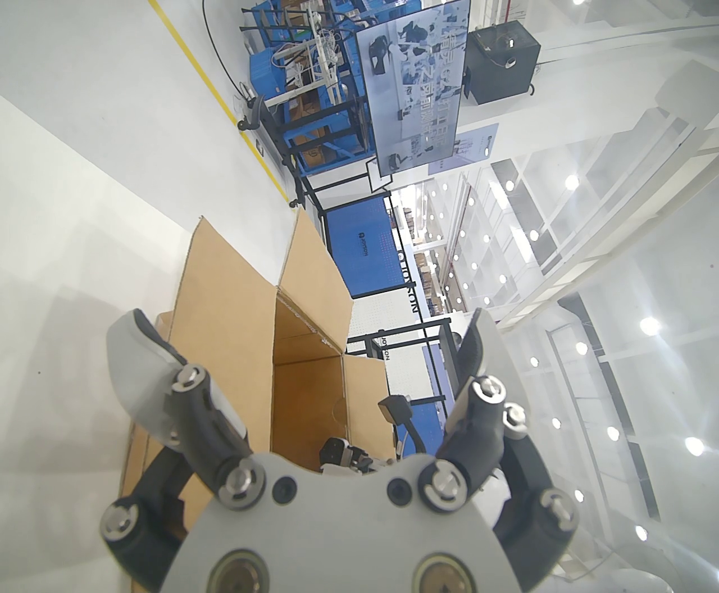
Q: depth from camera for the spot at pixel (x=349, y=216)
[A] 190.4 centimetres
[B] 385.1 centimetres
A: B
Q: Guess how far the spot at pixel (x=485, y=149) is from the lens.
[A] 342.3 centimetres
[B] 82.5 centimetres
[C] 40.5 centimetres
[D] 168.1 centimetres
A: A
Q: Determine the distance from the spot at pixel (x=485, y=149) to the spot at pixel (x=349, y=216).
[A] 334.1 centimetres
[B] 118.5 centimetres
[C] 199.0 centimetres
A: C
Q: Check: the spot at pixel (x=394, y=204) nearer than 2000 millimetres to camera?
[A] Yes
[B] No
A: B
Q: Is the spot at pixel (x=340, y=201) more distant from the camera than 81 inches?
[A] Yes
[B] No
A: A
